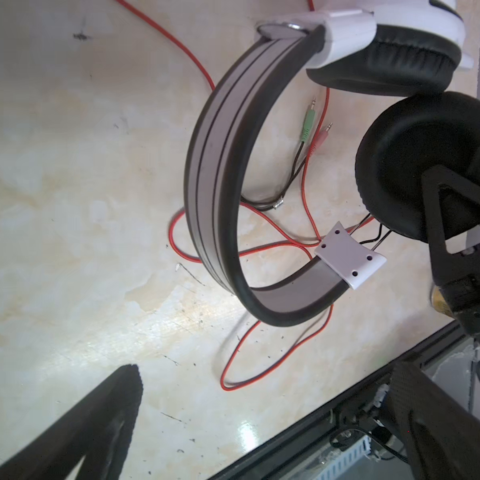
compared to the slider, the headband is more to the left in this shot.
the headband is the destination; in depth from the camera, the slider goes closer
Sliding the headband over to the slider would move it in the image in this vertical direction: down.
